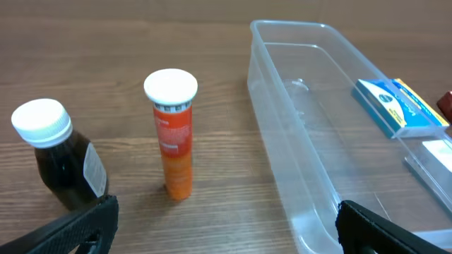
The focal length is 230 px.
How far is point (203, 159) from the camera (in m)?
0.276
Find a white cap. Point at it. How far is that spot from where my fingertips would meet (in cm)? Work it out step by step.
Where the fingertips would meet: at (224, 208), depth ≈ 9.5 cm
White cap: at (39, 118), depth ≈ 14.9 cm
Ahead = object depth - fingertip depth = 14.9 - 9.5 = 5.4 cm
Right of the fingertips ≈ -12.2 cm
Down from the fingertips ≈ -4.0 cm
Distance = √(ahead² + right² + down²) = √(5.4² + (-12.2)² + (-4.0)²) = 13.9 cm
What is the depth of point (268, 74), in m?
0.263
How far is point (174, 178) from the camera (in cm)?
20.8
